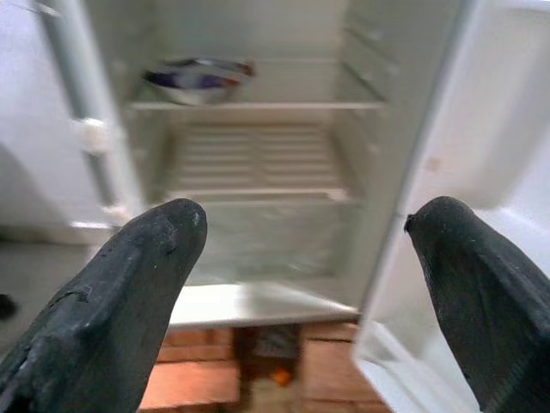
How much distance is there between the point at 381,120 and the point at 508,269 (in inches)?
20.34

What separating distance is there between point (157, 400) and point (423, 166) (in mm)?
705

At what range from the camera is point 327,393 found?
657 millimetres

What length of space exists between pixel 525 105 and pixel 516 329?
1.093ft

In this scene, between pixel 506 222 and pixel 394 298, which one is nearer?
pixel 506 222

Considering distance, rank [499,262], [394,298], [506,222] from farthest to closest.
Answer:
[394,298]
[506,222]
[499,262]

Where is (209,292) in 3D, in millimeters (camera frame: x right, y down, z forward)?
(-135, 187, 724)

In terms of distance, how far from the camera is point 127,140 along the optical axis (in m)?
0.464

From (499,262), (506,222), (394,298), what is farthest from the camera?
(394,298)

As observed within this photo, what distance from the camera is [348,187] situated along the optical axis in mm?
620

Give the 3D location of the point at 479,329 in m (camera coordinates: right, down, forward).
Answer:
(0.042, 0.026, 0.070)

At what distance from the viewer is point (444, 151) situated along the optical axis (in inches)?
13.23

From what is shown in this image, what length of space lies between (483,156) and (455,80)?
0.088 m

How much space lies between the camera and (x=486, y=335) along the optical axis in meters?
0.068

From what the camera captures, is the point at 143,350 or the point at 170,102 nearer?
the point at 143,350

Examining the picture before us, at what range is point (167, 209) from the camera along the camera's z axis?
86mm

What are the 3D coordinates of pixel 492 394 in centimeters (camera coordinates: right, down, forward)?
(4.3, 3.8, 6.7)

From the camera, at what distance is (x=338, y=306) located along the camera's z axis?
0.713 m

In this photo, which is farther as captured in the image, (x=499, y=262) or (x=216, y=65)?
(x=216, y=65)

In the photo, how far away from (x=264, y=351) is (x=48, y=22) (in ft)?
2.643

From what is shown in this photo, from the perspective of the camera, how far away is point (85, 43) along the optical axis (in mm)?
354

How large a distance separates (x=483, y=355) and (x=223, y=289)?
2.281ft

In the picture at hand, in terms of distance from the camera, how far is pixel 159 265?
0.074 m
